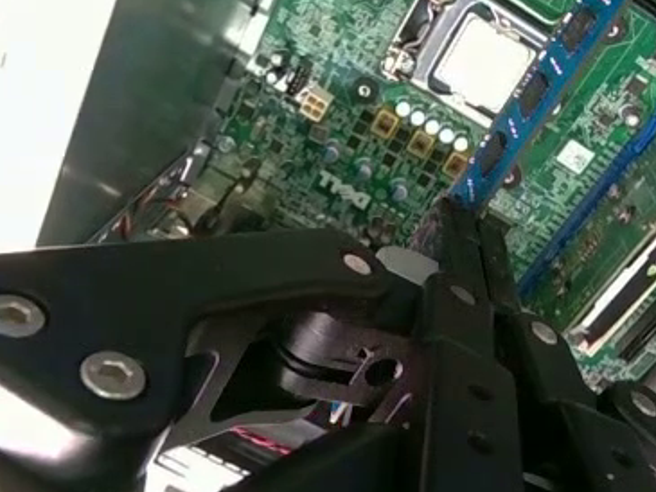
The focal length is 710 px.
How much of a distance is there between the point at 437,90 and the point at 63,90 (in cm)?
16.3

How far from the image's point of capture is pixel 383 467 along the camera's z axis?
0.082m

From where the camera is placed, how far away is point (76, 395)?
7.1 centimetres

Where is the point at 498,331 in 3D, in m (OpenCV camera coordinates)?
(0.031, 0.015, 0.124)

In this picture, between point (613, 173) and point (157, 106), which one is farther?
point (613, 173)

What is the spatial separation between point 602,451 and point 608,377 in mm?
288

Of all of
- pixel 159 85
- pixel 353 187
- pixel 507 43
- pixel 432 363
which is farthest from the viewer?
pixel 353 187

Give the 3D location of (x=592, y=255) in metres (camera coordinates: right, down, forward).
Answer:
(0.107, 0.004, 0.279)

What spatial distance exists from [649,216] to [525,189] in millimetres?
77

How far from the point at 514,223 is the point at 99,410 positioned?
0.281 metres

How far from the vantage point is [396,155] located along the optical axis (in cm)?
32.6

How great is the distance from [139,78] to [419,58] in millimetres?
126

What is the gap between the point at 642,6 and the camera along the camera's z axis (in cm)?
27.7

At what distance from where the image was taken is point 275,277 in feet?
0.336

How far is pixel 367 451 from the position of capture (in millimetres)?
84

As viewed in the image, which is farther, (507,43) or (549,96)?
(507,43)

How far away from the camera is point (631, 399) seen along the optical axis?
0.114 meters

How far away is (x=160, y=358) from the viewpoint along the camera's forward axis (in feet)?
0.262

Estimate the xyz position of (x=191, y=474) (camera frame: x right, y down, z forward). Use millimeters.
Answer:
(-42, 71, 221)

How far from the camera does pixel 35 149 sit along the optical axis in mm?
198

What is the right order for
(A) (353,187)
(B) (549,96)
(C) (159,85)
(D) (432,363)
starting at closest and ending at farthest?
1. (D) (432,363)
2. (B) (549,96)
3. (C) (159,85)
4. (A) (353,187)

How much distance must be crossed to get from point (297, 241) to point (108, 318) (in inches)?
1.49

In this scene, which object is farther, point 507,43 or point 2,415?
point 507,43
